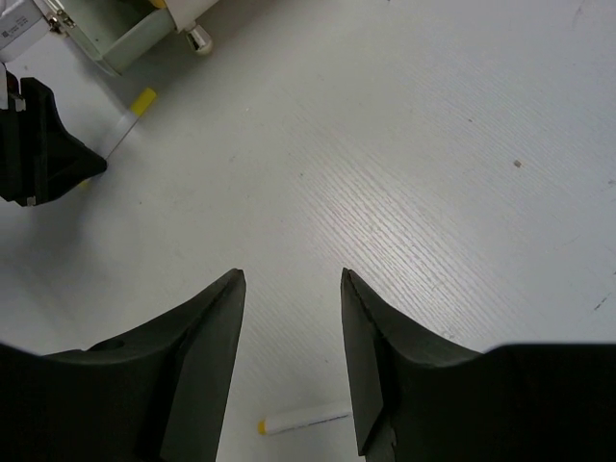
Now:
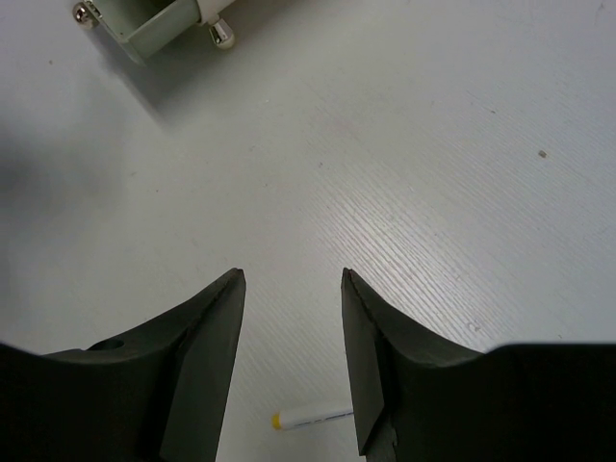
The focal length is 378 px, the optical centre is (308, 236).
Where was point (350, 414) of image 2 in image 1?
[335, 418]
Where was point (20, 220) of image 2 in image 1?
[5, 234]
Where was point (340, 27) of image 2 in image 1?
[319, 31]
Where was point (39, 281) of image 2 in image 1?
[28, 294]
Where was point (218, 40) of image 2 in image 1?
[196, 47]
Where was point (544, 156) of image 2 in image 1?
[519, 166]
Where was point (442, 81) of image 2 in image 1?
[420, 88]
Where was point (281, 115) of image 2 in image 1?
[261, 124]
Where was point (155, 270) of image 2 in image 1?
[142, 283]
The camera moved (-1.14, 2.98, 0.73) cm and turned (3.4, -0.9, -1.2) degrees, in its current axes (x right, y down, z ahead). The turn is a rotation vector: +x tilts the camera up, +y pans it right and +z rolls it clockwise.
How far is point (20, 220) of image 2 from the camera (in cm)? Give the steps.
Same point in image 1: (5, 234)
Lens distortion: small
Corrected for the turn = (5, 234) rotated by (-3.4, 0.9, 1.2) degrees = (14, 250)
Shift in y = 250 - 220 = 30 px
Pixels from centre = 250 - 236 = 14 px
Depth = (focal length * move down - pixels from centre * move ahead) / shift = (378 * 2.98 - 14 * 0.73) / 30 = (1126.44 - 10.22) / 30 = 1116.22 / 30 = 37.2 cm
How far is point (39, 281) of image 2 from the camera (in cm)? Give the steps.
Same point in image 1: (28, 294)
Lens distortion: small
Corrected for the turn = (28, 294) rotated by (-3.4, 0.9, 1.2) degrees = (33, 311)
Shift in y = 311 - 281 = 30 px
Pixels from centre = 311 - 236 = 75 px
Depth = (focal length * move down - pixels from centre * move ahead) / shift = (378 * 2.98 - 75 * 0.73) / 30 = (1126.44 - 54.75) / 30 = 1071.69 / 30 = 35.7 cm
